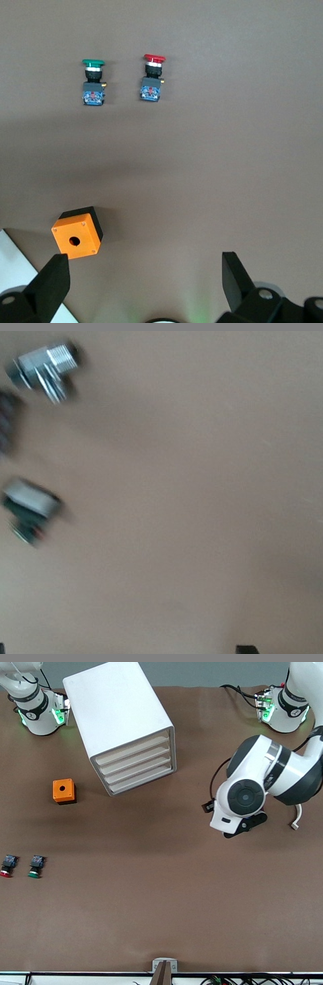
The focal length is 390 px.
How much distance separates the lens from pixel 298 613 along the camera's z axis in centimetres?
38.1

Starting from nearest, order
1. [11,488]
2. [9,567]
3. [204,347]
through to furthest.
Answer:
[204,347], [11,488], [9,567]

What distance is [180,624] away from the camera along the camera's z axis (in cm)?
42.1

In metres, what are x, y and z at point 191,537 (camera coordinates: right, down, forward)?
(0.028, 0.043, 0.371)

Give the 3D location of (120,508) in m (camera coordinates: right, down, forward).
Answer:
(-0.040, 0.016, 0.375)

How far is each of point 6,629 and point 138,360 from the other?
383 millimetres

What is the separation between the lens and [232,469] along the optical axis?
0.334 m

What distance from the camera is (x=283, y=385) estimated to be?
0.298 meters

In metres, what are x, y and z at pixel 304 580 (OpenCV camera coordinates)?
(0.132, 0.082, 0.364)

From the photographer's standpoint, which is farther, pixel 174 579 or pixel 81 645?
pixel 81 645

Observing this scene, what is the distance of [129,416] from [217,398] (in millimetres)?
74

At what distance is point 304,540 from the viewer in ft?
1.139

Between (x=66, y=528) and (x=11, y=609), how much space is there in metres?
0.158

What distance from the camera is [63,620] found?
46.2cm

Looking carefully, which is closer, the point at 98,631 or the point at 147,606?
the point at 147,606

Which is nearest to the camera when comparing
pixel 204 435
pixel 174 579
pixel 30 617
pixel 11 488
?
pixel 204 435

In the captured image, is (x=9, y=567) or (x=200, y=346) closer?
(x=200, y=346)

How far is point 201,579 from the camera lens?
1.277ft

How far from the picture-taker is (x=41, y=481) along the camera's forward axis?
38.1 centimetres

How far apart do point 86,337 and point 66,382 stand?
1.61 inches

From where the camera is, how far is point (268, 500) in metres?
0.338

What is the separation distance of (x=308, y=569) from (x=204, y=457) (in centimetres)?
14.1

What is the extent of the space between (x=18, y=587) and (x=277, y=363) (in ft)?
1.196
